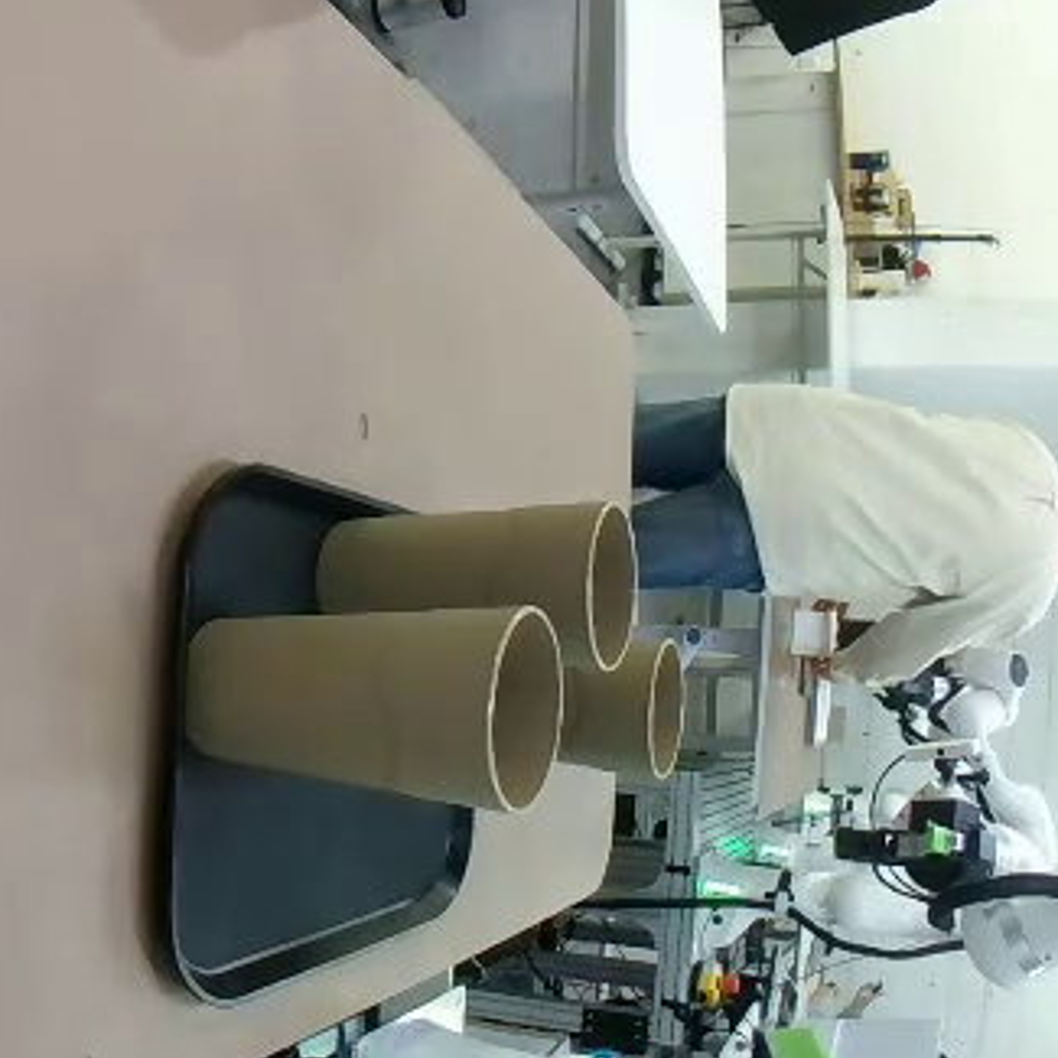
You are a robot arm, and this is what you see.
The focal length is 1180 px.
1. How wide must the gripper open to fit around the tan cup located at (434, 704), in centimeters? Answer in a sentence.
Measured across, the tan cup located at (434, 704) comes to 7.0 centimeters.
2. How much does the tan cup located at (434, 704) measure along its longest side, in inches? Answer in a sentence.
Along its longest axis, the tan cup located at (434, 704) measures 6.5 inches.
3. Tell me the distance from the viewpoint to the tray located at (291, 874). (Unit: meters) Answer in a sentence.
From where the picture was taken, the tray located at (291, 874) is about 0.625 meters away.
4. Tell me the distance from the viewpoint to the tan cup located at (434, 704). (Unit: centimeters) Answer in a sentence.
The tan cup located at (434, 704) appears at a camera distance of 45.8 centimeters.
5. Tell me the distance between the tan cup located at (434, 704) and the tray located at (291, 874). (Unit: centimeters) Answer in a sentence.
The direct distance between the tan cup located at (434, 704) and the tray located at (291, 874) works out to 20.9 centimeters.
